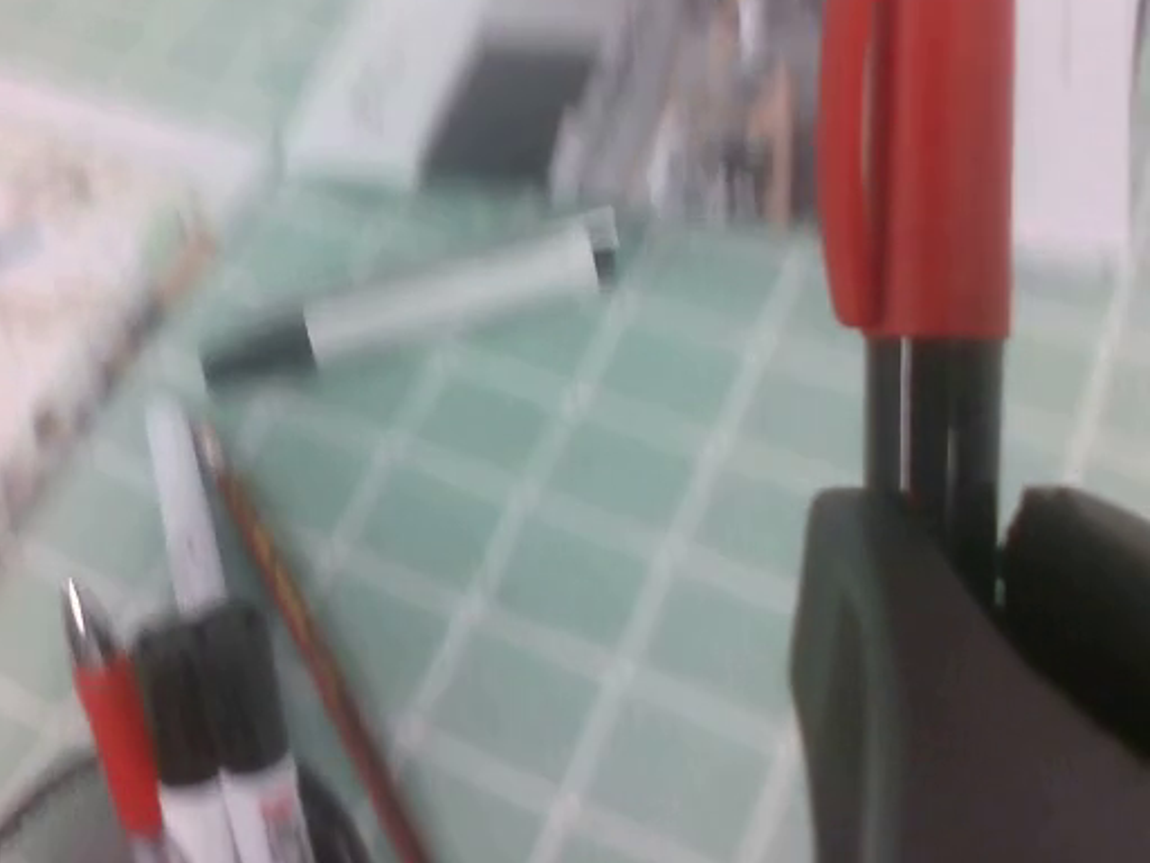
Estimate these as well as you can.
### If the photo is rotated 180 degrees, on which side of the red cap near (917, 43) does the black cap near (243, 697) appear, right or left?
right

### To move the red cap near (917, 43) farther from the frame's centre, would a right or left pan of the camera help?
left

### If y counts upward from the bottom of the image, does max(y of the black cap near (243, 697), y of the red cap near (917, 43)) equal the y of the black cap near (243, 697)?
no

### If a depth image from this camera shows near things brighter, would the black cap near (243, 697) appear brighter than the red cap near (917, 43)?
no

